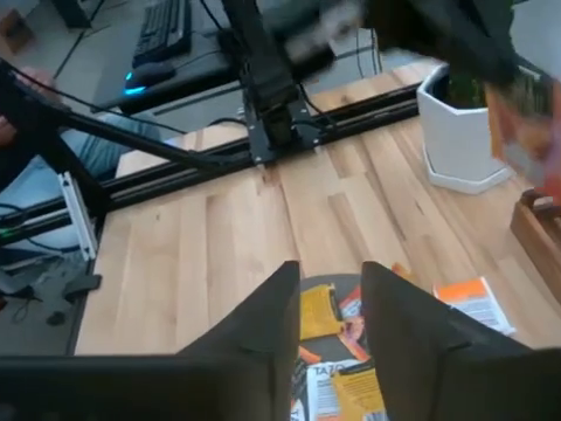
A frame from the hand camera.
Query: What is the range offset of the spot at x=140, y=54 behind the spot at x=243, y=209?
1. 207 millimetres
2. 348 millimetres
Result: 2.
Query: What's the z-distance of the spot at x=253, y=239 from the camera?
1. 578 millimetres
2. 1174 millimetres
3. 2385 millimetres
Result: 1.
Query: Who's farther from the camera here, the spot at x=455, y=241 or the spot at x=154, y=257?
1. the spot at x=154, y=257
2. the spot at x=455, y=241
Result: 1.
Query: Let me know the depth of the spot at x=293, y=211.
1. 1257 millimetres
2. 596 millimetres
Result: 2.
Query: How far does the camera sit from the spot at x=330, y=146?
1. 418 millimetres
2. 680 millimetres
3. 257 millimetres
Result: 2.
